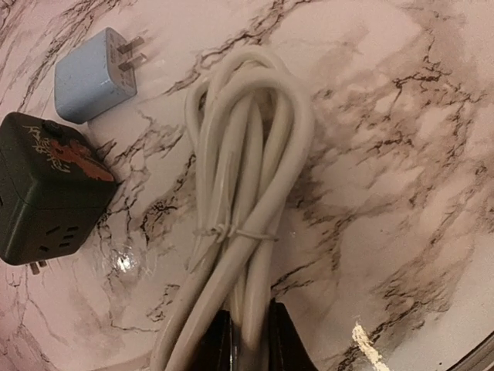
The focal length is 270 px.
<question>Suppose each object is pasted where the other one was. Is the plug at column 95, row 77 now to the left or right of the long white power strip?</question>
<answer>Right</answer>
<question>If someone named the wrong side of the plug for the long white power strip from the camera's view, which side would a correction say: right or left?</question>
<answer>Right</answer>
